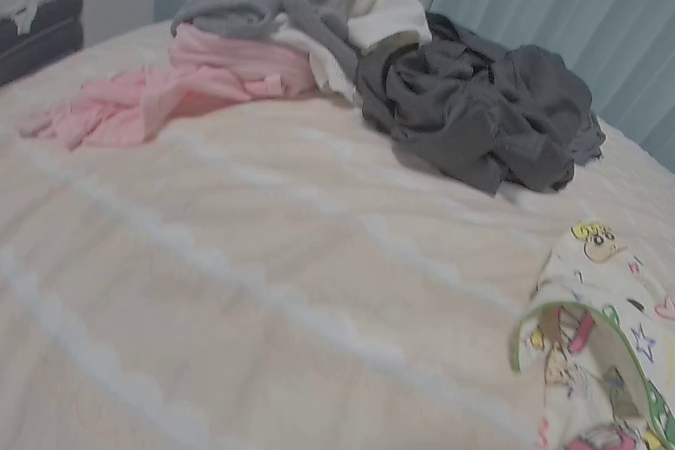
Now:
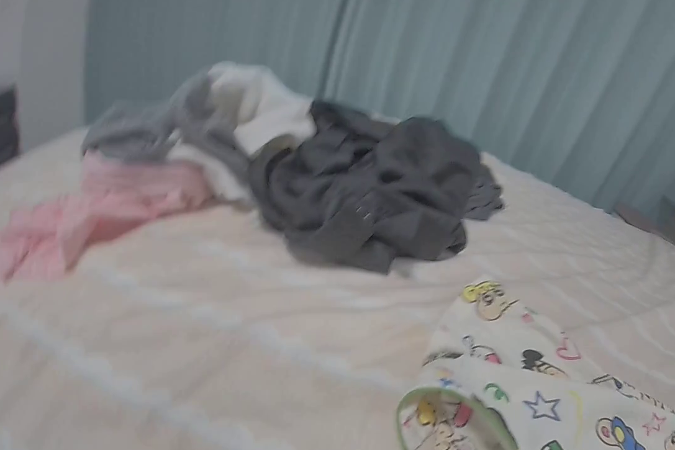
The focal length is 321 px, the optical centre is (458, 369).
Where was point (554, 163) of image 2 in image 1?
[644, 128]
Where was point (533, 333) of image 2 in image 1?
[636, 284]
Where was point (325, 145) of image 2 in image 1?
[445, 52]
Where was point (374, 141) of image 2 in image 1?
[488, 61]
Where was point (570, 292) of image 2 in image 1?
[661, 256]
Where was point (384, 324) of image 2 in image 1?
[494, 242]
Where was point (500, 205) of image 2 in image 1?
[598, 154]
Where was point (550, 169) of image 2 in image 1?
[639, 131]
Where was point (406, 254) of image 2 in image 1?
[515, 179]
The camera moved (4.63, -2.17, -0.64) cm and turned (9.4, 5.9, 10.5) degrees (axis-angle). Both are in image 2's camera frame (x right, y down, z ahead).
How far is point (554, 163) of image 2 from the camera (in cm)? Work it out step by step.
In image 1: (644, 128)
Lens distortion: too large to triangulate
Depth by eye ≈ 120.2 cm
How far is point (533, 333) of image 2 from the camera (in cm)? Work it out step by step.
In image 1: (636, 284)
Lens distortion: too large to triangulate
Depth by eye ≈ 27.6 cm
